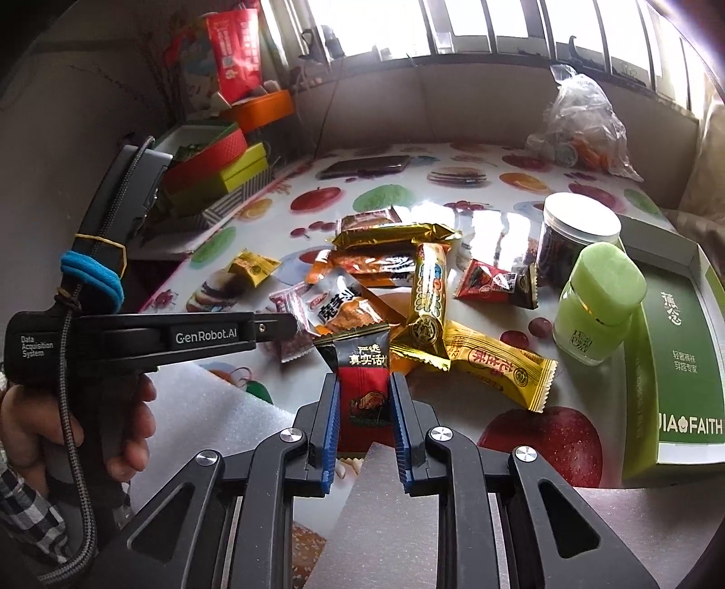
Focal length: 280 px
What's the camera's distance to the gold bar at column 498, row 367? I'd estimate 0.140 m.
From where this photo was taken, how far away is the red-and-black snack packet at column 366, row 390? It's 0.116 m away.
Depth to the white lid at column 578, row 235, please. Its depth is about 0.147 m.
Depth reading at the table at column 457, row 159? It's about 0.432 m away.
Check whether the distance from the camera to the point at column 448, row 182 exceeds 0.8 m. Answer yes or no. no
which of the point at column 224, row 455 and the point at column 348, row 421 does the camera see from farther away The point at column 224, row 455 lies farther out.
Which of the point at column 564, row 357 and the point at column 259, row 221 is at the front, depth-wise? Going with the point at column 564, row 357.
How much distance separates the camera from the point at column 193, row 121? Estimated at 0.491 m.
